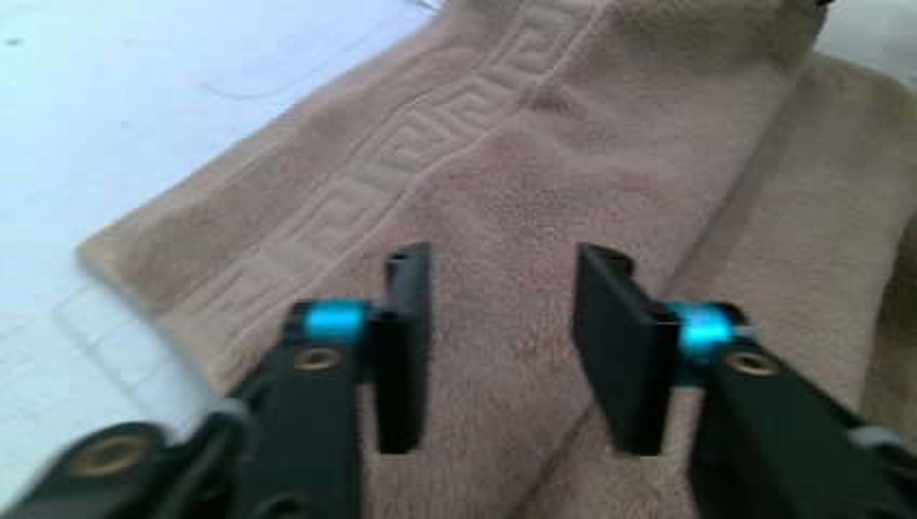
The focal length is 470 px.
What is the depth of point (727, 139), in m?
0.218
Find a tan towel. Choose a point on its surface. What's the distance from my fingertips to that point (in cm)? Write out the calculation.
Where the fingertips would meet: at (498, 290), depth ≈ 11.4 cm
Tan towel: at (686, 176), depth ≈ 20.6 cm
Ahead = object depth − fingertip depth = 20.6 − 11.4 = 9.2 cm
Right of the fingertips ≈ 9.0 cm
Down from the fingertips ≈ -4.4 cm
Straight-line distance = √(ahead² + right² + down²) = √(9.2² + 9.0² + (-4.4)²) = 13.6 cm
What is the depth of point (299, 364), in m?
0.069
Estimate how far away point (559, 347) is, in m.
0.166
